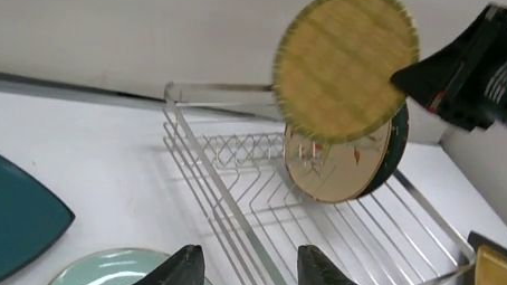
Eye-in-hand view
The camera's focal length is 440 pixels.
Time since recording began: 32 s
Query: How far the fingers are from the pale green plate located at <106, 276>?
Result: Around 14.9 inches
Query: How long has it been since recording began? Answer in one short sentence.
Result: It has been 32 seconds since recording began.
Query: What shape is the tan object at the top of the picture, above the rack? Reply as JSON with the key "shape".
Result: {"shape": "round"}
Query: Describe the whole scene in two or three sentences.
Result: A metal wire rack stands on a white surface, with a couple of round plates upright in it. A dark gripper at the upper right is close to a tan round plate above the rack. More plates, one pale green and one dark teal, are on the left side of the view.
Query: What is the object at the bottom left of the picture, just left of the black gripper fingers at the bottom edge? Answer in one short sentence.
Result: It is a pale green plate.
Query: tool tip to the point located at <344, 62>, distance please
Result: Around 15.1 inches
